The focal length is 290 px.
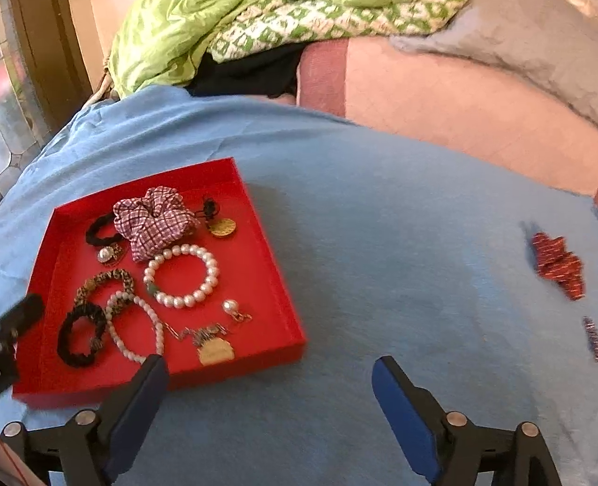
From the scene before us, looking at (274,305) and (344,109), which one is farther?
(344,109)

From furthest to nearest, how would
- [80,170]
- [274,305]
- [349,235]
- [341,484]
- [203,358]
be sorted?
[80,170], [349,235], [274,305], [203,358], [341,484]

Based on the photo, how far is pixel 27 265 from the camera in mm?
237

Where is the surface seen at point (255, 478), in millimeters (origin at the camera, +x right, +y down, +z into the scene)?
(-24, 146, 133)

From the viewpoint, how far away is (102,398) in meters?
0.144

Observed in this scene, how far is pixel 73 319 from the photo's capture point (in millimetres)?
186

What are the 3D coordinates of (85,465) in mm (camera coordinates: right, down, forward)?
(-50, 52, 38)

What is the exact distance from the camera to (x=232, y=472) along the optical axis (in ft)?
0.444

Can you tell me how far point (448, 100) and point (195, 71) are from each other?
535 mm

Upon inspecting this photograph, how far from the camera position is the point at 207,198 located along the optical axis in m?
0.318

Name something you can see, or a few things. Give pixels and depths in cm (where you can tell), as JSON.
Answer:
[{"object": "plaid scrunchie", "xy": [154, 223], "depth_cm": 24.1}, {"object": "pearl bracelet", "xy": [182, 277]}, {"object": "red tray", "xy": [266, 279], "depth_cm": 24.4}, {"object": "gold pendant", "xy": [215, 352], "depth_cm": 19.1}, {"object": "red bow", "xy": [557, 265]}, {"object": "black scrunchie", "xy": [81, 336], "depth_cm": 18.6}]

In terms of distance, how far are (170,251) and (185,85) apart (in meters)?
0.485

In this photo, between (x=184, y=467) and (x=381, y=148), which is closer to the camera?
(x=184, y=467)

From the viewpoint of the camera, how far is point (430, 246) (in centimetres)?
28.2

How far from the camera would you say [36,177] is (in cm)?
37.2

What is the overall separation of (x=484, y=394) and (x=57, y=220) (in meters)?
0.477

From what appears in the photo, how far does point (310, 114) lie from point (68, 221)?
43.0 cm

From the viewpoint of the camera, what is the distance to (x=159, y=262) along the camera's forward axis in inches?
9.59
